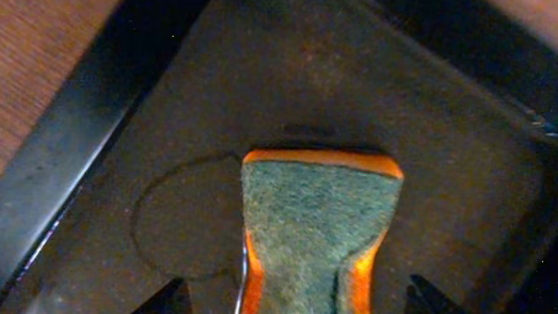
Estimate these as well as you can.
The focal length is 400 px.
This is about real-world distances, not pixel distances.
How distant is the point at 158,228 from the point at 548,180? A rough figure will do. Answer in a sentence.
That's roughly 16 centimeters.
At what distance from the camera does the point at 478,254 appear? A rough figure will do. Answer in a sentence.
I'd estimate 16 centimeters.
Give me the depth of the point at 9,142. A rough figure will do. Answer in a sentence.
Its depth is about 17 centimeters.
